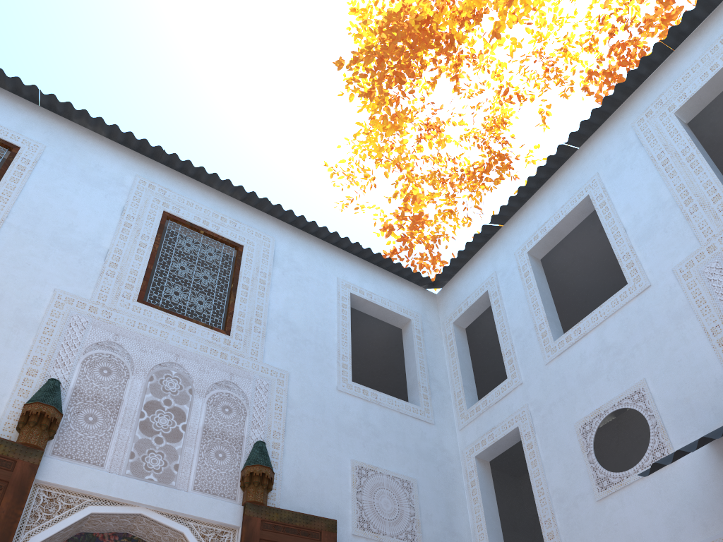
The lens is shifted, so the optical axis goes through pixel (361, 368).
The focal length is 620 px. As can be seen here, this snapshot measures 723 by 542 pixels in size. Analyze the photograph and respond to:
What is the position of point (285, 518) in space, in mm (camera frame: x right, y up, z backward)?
(-439, -866, -3576)

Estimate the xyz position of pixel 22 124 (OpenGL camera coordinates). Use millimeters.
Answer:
(-2374, 1709, -4327)

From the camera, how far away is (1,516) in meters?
2.79

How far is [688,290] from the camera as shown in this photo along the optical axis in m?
3.57

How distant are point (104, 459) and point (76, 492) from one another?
0.76ft

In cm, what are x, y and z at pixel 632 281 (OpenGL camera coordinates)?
(173, 55, -395)

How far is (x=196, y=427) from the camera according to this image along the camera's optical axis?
3.71 m

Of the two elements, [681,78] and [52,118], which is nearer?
[681,78]

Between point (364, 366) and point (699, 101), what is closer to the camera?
point (699, 101)

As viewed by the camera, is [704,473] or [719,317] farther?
[719,317]

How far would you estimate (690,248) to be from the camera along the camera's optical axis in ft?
12.0

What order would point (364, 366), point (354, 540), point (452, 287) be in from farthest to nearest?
point (364, 366), point (452, 287), point (354, 540)

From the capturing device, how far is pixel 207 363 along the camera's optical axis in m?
4.02

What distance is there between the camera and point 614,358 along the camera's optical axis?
3878mm

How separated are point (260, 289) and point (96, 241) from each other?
1188 mm

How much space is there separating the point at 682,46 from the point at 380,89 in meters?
4.87

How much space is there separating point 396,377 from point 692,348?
3.93 m

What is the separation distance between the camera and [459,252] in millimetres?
5671

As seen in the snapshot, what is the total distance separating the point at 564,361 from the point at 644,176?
1360 millimetres

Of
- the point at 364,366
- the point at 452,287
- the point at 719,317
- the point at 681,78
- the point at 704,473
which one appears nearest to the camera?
the point at 704,473

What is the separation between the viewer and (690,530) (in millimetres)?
3097

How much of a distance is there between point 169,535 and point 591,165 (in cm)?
394

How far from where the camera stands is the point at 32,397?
3.18 metres
